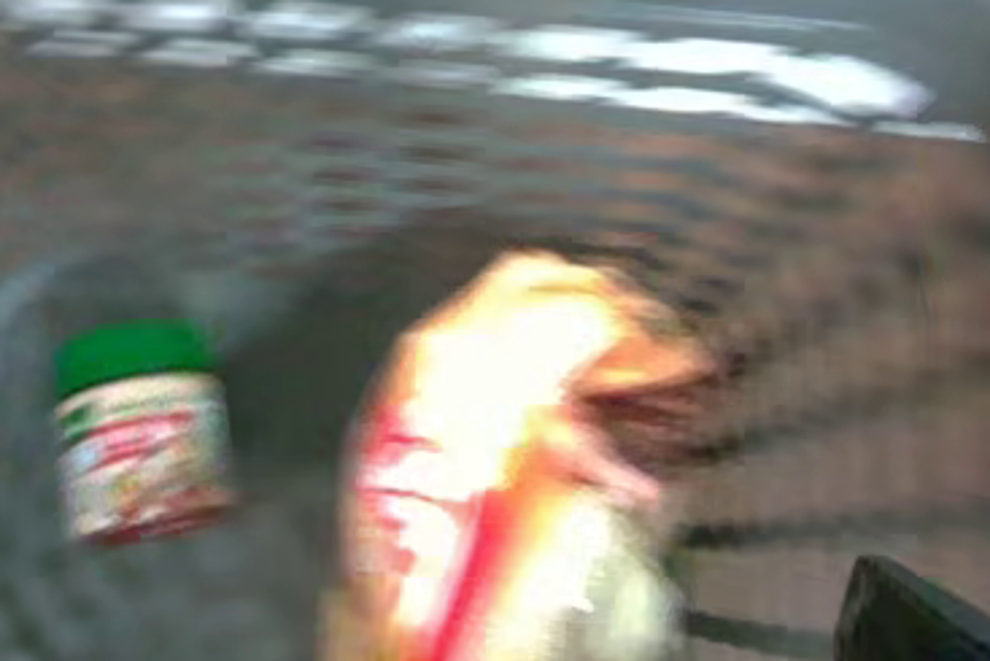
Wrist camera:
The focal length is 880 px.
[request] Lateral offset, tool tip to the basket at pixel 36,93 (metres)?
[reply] That's 0.122 metres to the left.
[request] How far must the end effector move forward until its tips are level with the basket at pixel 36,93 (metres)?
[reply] 0.225 metres ahead.
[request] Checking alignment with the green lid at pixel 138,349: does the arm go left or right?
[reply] Left, as far as I can tell.
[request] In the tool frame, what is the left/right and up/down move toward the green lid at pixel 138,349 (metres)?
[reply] It's 0.110 metres to the left and 0.111 metres down in the gripper's frame.
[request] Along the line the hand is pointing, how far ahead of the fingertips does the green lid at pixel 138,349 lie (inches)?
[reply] 10.2 inches.
